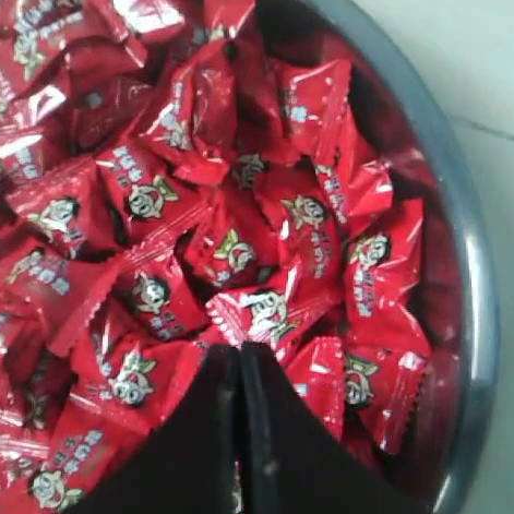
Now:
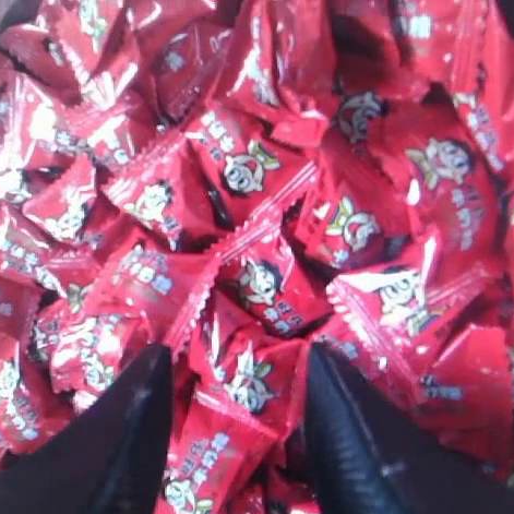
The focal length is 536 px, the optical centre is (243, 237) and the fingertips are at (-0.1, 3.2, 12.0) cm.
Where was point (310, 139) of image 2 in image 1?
[211, 179]
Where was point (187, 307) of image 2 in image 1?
[82, 308]
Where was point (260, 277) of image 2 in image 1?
[150, 290]
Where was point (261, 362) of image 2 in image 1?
[147, 359]
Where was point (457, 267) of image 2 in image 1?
[311, 292]
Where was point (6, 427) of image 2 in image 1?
out of view
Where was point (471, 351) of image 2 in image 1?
[317, 356]
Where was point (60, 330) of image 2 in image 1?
out of view
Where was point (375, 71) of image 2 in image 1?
[264, 139]
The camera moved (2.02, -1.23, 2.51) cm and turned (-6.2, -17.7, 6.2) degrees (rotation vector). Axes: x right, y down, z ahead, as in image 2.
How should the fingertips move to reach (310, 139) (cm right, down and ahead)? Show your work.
Match in image 1: (211, 179)
Lens distortion: small
Corrected for the turn = (211, 179) rotated by (6.2, 17.7, -6.2) degrees = (370, 111)
Shift in x = 370 − 310 = 60 px
Pixels from centre = 370 − 243 = 127 px
Depth = (focal length × move right − pixels from centre × move ahead) ÷ shift = (536 × 2.02 − 127 × 2.51) ÷ 60 = (1082.72 − 318.77) ÷ 60 = 763.95 ÷ 60 = 12.7 cm
Right of the camera = (x − centre x) × depth ÷ focal length = (310 − 243) × 12.7 ÷ 536 = 1.6 cm
Down from the camera = (y − centre y) × depth ÷ focal length = (139 − 237) × 12.7 ÷ 536 = -2.3 cm
From the fingertips = (right, down, depth) − fingertips = (1.6, -2.3, 12.7) − (-0.1, 3.2, 12.0) = (1.7, -5.5, 0.7) cm
If I closed now, would that point be between the fingertips? no
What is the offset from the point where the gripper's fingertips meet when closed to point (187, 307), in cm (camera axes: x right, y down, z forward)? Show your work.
Match in image 1: (82, 308)
Lens distortion: small
Corrected for the turn = (82, 308) rotated by (6.2, 17.7, -6.2) degrees = (258, 255)
Shift in x = 258 − 187 = 71 px
Pixels from centre = 258 − 243 = 15 px
Depth = (focal length × move right − pixels from centre × move ahead) ÷ shift = (536 × 2.02 − 15 × 2.51) ÷ 71 = (1082.72 − 37.65) ÷ 71 = 1045.07 ÷ 71 = 14.7 cm
Right of the camera = (x − centre x) × depth ÷ focal length = (187 − 243) × 14.7 ÷ 536 = -1.5 cm
Down from the camera = (y − centre y) × depth ÷ focal length = (307 − 237) × 14.7 ÷ 536 = 1.9 cm
From the fingertips = (right, down, depth) − fingertips = (-1.5, 1.9, 14.7) − (-0.1, 3.2, 12.0) = (-1.4, -1.3, 2.7) cm
If I closed now, would that point be between the fingertips? no
